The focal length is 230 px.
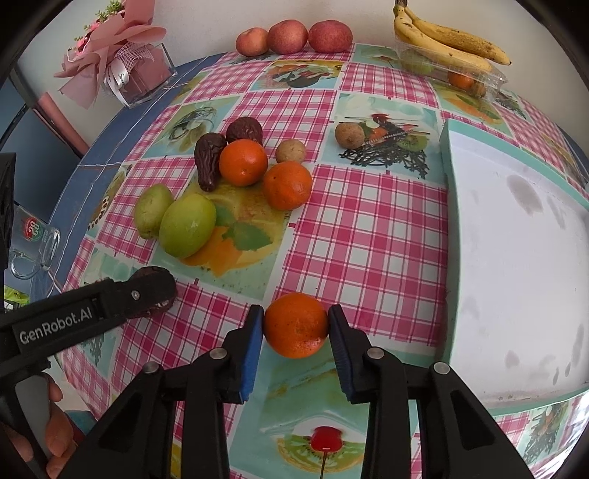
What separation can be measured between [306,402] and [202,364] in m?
0.082

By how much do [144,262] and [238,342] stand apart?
150 mm

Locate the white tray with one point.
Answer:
[515,258]

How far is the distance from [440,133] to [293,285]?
21.5cm

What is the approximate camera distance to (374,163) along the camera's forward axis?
0.567 ft

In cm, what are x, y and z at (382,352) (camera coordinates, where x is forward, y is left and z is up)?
(7.5, -3.4, -3.7)

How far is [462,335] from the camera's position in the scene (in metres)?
0.112

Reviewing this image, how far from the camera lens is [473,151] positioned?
156mm

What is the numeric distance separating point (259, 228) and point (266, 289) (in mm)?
47

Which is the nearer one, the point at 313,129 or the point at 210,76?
the point at 313,129

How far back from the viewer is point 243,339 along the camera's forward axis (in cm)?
8.6

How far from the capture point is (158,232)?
16.3 cm

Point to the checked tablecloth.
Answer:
(368, 228)

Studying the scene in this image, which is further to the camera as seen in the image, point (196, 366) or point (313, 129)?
point (313, 129)

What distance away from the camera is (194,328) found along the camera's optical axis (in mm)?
146

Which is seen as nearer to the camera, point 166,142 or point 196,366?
point 196,366

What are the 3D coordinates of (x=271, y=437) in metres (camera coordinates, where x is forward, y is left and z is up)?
(0.110, 0.014, -0.119)

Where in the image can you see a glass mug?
[33,243]

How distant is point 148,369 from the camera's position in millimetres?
61

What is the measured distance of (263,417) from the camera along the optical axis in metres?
0.116
